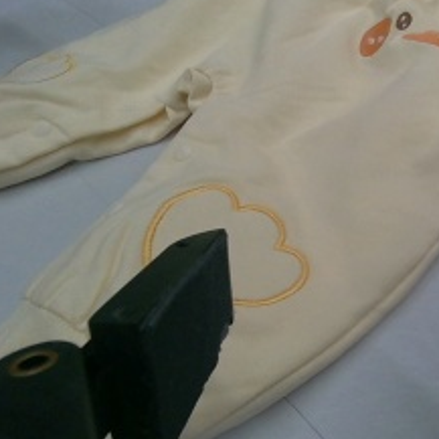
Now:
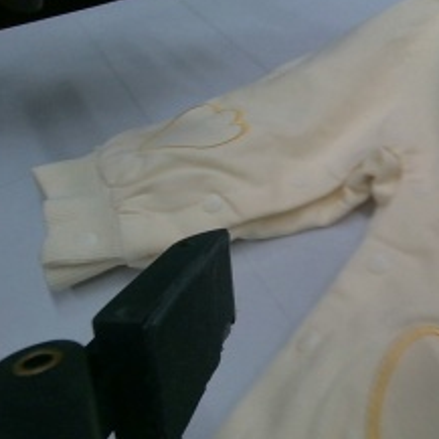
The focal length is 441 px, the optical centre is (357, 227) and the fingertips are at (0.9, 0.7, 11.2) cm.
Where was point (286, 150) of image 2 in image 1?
[114, 83]
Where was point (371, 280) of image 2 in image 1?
[175, 165]
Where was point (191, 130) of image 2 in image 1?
[22, 73]
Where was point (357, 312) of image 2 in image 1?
[157, 186]
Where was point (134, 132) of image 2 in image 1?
out of view
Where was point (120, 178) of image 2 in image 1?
out of view
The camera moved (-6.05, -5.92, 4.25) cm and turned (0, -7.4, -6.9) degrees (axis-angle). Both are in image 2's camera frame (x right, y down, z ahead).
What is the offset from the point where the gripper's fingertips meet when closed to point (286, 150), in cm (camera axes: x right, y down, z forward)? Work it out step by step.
In image 1: (114, 83)
Lens distortion: small
Without the rotation = (114, 83) rotated by (0, 7.4, 6.9) degrees = (201, 68)
Disparity in x = 201 - 286 = -85 px
Pixels from centre = 201 - 357 = -156 px
Depth = (focal length × move right - pixels from centre × move ahead) / disparity = (441 × (-6.05) - (-156) × 4.25) / (-85) = (-2668.05 - (-663)) / (-85) = -2005.05 / (-85) = 23.6 cm
Right of the camera = (x - centre x) × depth / focal length = (286 - 357) × 23.6 / 441 = -3.8 cm
Down from the camera = (y - centre y) × depth / focal length = (150 - 227) × 23.6 / 441 = -4.1 cm
Offset = (right, down, depth) - fingertips = (-3.8, -4.1, 23.6) - (0.9, 0.7, 11.2) = (-4.7, -4.8, 12.4) cm
Between the fingers? no
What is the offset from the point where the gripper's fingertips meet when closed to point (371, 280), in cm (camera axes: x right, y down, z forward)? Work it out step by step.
In image 1: (175, 165)
Lens distortion: small
Without the rotation = (175, 165) rotated by (0, 7.4, 6.9) degrees = (247, 150)
Disparity in y = 150 - 280 = -130 px
Pixels from centre = 150 - 227 = -77 px
Depth = (focal length × move down - pixels from centre × move ahead) / disparity = (441 × (-5.92) - (-77) × 4.25) / (-130) = (-2610.72 - (-327.25)) / (-130) = -2283.47 / (-130) = 17.6 cm
Right of the camera = (x - centre x) × depth / focal length = (371 - 357) × 17.6 / 441 = 0.6 cm
Down from the camera = (y - centre y) × depth / focal length = (280 - 227) × 17.6 / 441 = 2.1 cm
Offset = (right, down, depth) - fingertips = (0.6, 2.1, 17.6) - (0.9, 0.7, 11.2) = (-0.3, 1.4, 6.4) cm
Between the fingers? no
